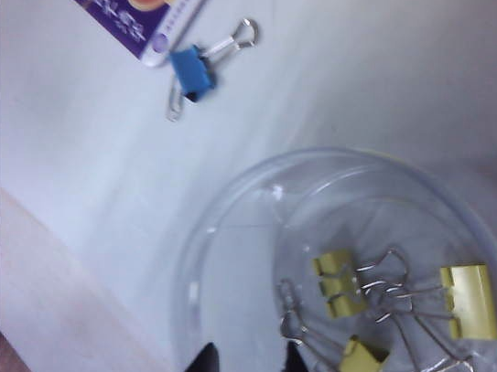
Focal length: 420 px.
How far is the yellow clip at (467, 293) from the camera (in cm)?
14.4
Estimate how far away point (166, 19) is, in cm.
22.9
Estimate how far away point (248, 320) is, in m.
0.198
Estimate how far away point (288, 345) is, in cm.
18.7
